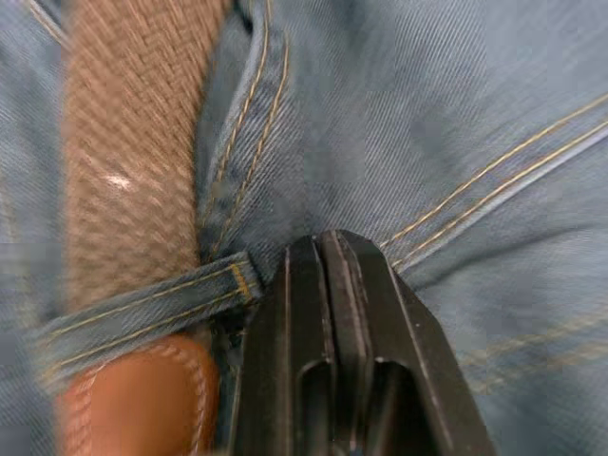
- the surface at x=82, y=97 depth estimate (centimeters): 8
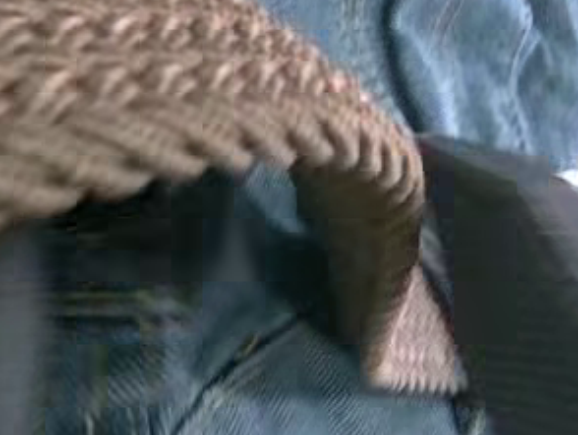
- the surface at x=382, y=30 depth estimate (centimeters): 17
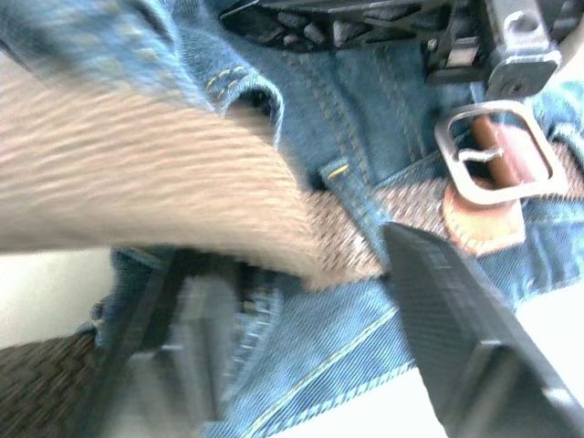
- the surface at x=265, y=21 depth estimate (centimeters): 12
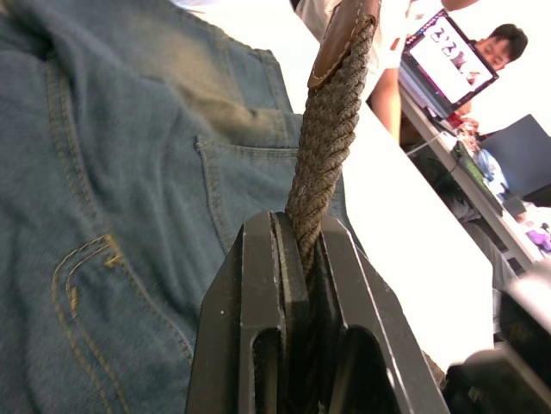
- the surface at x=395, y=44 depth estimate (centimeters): 92
